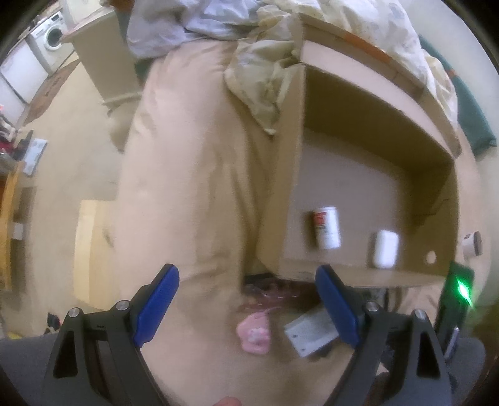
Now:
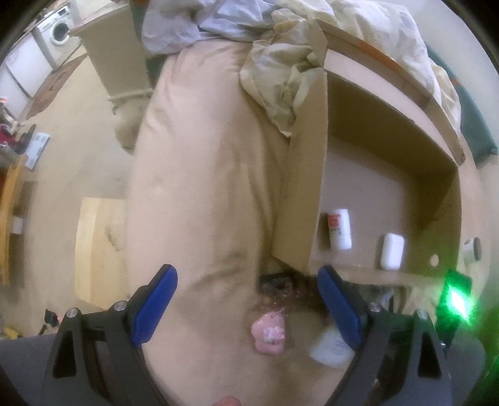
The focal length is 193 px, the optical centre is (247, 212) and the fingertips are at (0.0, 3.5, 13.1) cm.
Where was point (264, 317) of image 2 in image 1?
[249, 318]
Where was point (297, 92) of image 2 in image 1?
[280, 88]
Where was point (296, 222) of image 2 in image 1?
[271, 222]
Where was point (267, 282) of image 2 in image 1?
[251, 283]
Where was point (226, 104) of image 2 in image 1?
[209, 104]
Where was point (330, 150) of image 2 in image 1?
[309, 145]
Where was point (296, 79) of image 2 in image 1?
[279, 75]
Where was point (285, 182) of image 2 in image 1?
[268, 180]
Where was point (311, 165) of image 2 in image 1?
[284, 162]
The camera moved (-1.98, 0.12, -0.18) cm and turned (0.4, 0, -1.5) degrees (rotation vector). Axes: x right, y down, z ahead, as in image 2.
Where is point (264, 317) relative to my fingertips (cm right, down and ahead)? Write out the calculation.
Match in image 1: (249, 318)
Lens distortion: too large to triangulate
Estimated depth ≈ 19.1 cm
Right of the camera ≈ 1.9 cm
Down from the camera ≈ 11.7 cm
Offset = (right, down, depth) - fingertips = (1.9, 11.7, 19.1) - (0.0, 3.5, 13.1) = (1.9, 8.2, 6.0) cm
Between the fingers? no
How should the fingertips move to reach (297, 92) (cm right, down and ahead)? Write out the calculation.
Match in image 1: (280, 88)
Lens distortion: too large to triangulate
Estimated depth ≈ 21.4 cm
Right of the camera ≈ 6.7 cm
Down from the camera ≈ -15.9 cm
Offset = (right, down, depth) - fingertips = (6.7, -15.9, 21.4) - (0.0, 3.5, 13.1) = (6.7, -19.4, 8.3) cm
Between the fingers? no
